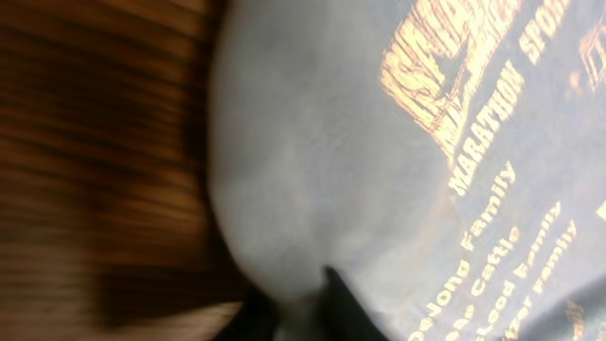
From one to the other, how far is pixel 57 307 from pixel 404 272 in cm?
10.8

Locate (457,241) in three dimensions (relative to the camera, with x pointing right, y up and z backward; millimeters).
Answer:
(61, -28, -121)

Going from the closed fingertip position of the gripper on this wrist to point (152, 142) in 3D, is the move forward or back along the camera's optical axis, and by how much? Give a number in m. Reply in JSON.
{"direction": "back", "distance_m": 0.019}

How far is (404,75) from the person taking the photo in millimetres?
93

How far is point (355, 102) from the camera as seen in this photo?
89 millimetres

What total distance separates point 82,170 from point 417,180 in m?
0.097

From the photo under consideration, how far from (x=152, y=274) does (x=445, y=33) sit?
0.366 ft

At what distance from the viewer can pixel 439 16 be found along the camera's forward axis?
0.092m

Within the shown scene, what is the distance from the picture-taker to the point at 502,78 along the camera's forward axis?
4.24 inches

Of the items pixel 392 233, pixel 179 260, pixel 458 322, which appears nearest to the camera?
pixel 179 260

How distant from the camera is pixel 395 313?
11.9cm

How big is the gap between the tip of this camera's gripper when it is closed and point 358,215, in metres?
0.027

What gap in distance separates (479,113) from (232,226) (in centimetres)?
9.3

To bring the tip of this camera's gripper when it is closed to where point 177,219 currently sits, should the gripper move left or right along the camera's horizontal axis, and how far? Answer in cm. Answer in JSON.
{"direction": "left", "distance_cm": 3.3}

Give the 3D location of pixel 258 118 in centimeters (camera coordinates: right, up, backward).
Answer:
(-1.2, 1.4, -8.1)

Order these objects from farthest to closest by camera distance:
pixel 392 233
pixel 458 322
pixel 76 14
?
pixel 458 322 → pixel 392 233 → pixel 76 14

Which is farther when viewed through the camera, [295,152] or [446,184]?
[446,184]

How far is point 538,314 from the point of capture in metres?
0.156

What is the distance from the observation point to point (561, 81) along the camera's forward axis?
119mm

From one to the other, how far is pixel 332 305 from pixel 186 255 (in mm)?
44

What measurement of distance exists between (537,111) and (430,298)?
85 mm

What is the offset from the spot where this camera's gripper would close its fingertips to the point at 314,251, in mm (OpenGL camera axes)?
(5, 8, -1)

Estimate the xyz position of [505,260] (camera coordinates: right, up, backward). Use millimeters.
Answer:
(90, -40, -135)

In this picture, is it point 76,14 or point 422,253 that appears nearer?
point 76,14

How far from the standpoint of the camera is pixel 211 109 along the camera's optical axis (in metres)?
0.078

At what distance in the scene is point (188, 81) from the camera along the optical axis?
75 millimetres
